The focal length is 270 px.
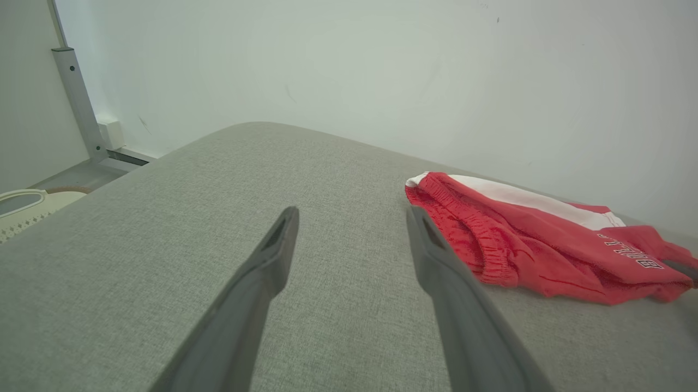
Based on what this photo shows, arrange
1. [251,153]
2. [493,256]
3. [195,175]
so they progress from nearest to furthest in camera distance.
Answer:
[493,256], [195,175], [251,153]

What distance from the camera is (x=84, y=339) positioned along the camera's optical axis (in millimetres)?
159

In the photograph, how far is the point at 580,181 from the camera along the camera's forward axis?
0.587 m

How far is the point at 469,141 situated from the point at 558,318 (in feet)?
1.528

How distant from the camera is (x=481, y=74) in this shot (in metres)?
0.532

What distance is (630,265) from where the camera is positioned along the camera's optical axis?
0.732 ft

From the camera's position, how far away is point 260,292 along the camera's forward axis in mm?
73

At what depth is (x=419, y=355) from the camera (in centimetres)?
18.3

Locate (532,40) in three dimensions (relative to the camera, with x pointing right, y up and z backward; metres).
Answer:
(0.349, 0.321, -0.484)

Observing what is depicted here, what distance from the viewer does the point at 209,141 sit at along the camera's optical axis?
0.405m

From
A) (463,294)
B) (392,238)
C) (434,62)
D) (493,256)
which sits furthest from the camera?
(434,62)

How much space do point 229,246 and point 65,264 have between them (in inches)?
5.03

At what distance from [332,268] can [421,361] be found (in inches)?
3.81

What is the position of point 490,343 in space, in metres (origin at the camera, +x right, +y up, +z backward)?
(0.031, -0.030, -0.057)

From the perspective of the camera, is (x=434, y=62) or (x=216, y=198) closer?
(x=216, y=198)

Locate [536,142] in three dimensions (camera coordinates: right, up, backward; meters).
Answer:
(0.413, 0.144, -0.571)

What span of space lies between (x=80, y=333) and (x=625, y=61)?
84.5cm

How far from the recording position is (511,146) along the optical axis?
0.586 m

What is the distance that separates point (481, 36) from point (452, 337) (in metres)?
0.614

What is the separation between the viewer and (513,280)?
0.217 metres

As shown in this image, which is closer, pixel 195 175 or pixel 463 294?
pixel 463 294

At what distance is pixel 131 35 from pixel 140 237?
73.2 cm

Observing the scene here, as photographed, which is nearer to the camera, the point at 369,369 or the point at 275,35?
the point at 369,369
